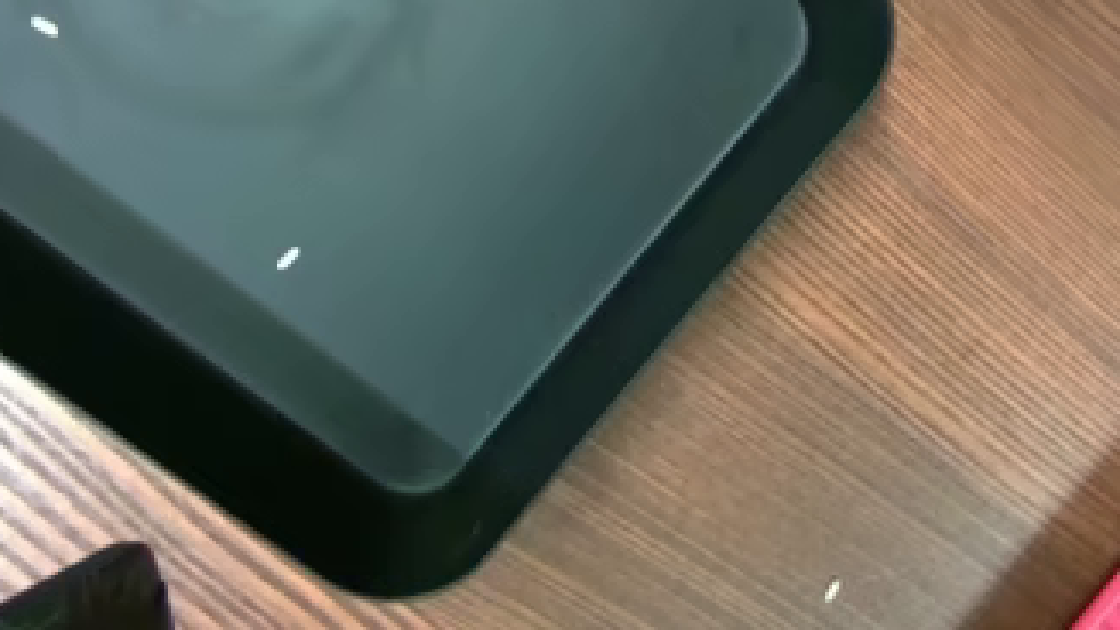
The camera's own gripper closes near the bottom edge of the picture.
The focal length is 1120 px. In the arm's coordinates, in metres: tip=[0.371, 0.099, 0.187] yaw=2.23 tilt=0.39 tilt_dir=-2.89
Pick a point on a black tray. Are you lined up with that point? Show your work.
Black tray: pixel (477, 176)
Where the gripper would land: (593, 261)
Offset right in the picture: about -0.029 m
Offset up in the picture: about 0.023 m
Picture right, in the arm's axes = (cos(yaw), sin(yaw)) = (cos(2.23), sin(2.23)) = (-0.612, 0.790)
Picture up, in the arm's axes = (-sin(yaw), cos(yaw)) = (-0.790, -0.612)
Move = offset right * picture right + offset up * picture up = -0.029 * (-0.612, 0.790) + 0.023 * (-0.790, -0.612) = (0.000, -0.037) m
Goal = tip + move = (0.371, 0.099) + (0.000, -0.037) = (0.371, 0.062) m
Distance to move = sqrt(0.000^2 + (-0.037)^2) = 0.037 m
Lined up (within 0.02 m)? 0.037 >= 0.02, so no
